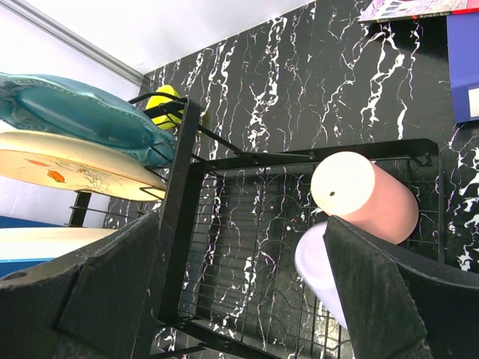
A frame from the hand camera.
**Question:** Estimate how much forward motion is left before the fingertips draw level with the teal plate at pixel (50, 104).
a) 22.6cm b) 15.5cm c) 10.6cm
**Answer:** b) 15.5cm

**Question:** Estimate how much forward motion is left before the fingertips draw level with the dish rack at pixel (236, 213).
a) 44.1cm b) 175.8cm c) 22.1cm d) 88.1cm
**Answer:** c) 22.1cm

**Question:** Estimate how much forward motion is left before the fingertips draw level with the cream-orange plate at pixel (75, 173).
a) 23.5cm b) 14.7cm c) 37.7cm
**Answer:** b) 14.7cm

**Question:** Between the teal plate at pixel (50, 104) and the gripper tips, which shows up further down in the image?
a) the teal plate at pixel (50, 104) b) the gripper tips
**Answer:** b) the gripper tips

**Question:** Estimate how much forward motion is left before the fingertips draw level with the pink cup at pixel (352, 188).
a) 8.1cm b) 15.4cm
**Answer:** a) 8.1cm

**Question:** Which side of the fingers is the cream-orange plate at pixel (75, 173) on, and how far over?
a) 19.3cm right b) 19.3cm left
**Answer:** b) 19.3cm left

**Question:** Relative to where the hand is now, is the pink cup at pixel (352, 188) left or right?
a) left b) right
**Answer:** b) right

